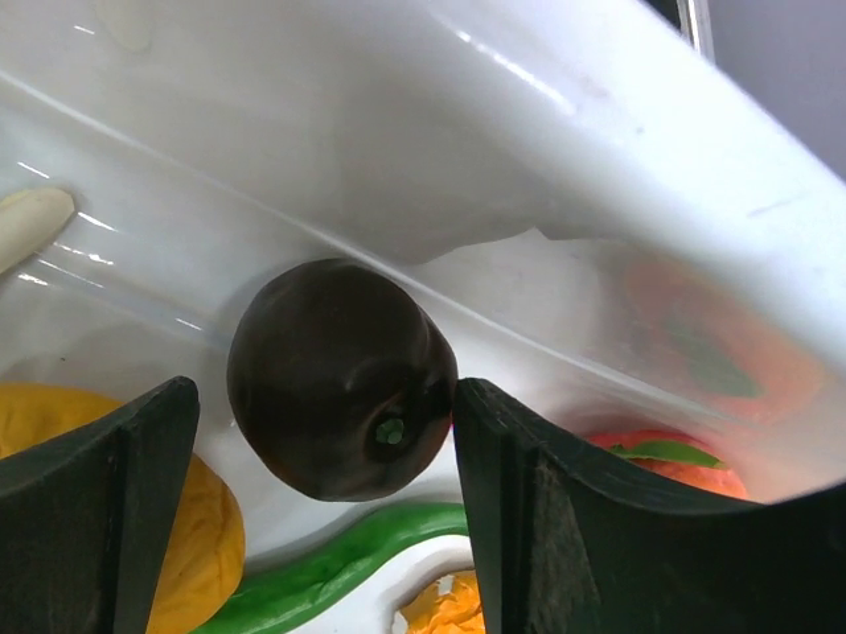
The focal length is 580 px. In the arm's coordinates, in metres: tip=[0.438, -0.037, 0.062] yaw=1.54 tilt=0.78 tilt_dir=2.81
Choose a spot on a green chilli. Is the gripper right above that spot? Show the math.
Green chilli: at (286, 595)
Where the gripper would land: (323, 388)
Error right in the picture ~ -0.005 m
Error up in the picture ~ -0.081 m
Picture right, in the arm's axes = (cos(yaw), sin(yaw)) = (cos(1.54), sin(1.54)) = (0.031, 1.000)
Picture up, in the arm's axes = (-sin(yaw), cos(yaw)) = (-1.000, 0.031)
Move = error right * picture right + error up * picture up = -0.005 * (0.031, 1.000) + (-0.081) * (-1.000, 0.031) = (0.081, -0.008) m
Goal = tip + move = (0.438, -0.037) + (0.081, -0.008) = (0.519, -0.045) m
Distance to move = sqrt(0.081**2 + (-0.008)**2) = 0.081 m
Lined up (within 0.02 m)? 0.081 >= 0.02, so no
